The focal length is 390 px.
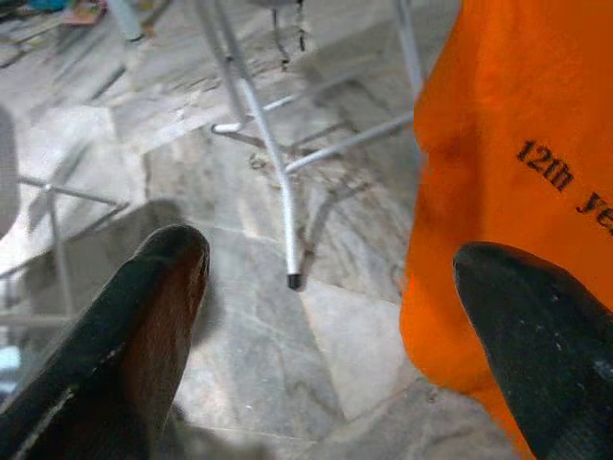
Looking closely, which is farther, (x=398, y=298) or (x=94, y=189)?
(x=94, y=189)

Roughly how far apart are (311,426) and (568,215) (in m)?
0.560

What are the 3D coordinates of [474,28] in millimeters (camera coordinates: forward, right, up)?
(287, 122, 151)

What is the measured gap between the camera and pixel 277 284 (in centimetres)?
83.8

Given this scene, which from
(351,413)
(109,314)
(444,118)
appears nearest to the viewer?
(109,314)

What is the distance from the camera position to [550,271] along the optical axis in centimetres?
7.3

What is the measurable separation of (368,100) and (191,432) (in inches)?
36.12

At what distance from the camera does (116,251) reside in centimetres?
96.5

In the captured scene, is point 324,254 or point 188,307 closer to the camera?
point 188,307

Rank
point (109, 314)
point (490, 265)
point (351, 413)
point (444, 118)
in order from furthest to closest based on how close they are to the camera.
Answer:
point (351, 413) > point (444, 118) > point (490, 265) > point (109, 314)

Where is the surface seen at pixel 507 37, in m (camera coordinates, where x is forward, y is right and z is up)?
(0.265, 0.135, 0.133)

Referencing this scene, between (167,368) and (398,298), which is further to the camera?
(398,298)

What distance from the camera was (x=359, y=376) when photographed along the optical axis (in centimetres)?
71.1

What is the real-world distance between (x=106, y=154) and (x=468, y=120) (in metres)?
1.156

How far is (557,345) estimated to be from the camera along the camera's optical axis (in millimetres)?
63

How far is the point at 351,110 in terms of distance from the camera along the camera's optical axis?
1083 mm

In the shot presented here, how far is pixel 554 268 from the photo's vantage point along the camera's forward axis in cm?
7.4

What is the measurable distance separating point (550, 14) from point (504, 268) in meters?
0.242

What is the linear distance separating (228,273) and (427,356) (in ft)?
1.498

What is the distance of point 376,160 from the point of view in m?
0.968

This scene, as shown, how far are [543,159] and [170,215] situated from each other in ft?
2.907

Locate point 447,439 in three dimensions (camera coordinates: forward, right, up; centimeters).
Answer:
(63.0, 22.4, -34.1)

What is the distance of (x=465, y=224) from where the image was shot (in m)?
0.398
